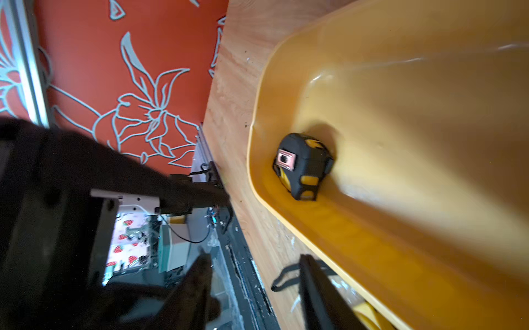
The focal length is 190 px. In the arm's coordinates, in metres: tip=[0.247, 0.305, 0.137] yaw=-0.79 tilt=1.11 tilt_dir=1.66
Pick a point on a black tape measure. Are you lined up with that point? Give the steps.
Black tape measure: pixel (304, 161)
Where the gripper would land if lowered vertically: (365, 239)
Error right in the picture ≈ -0.048 m
Error up in the picture ≈ 0.065 m
Picture right, in the arm's axes = (cos(yaw), sin(yaw)) = (cos(-0.79), sin(-0.79)) = (0.704, -0.710)
Picture up, in the arm's axes = (-sin(yaw), cos(yaw)) = (0.710, 0.704)
Move = error right × picture right + error up × picture up = -0.048 × (0.704, -0.710) + 0.065 × (0.710, 0.704) = (0.012, 0.080) m
Goal = tip + move = (0.247, 0.305) + (0.012, 0.080) = (0.259, 0.385) m
Length of the move = √(0.012² + 0.080²) = 0.081 m
Lined up (within 0.02 m)? 0.081 ≥ 0.02, so no
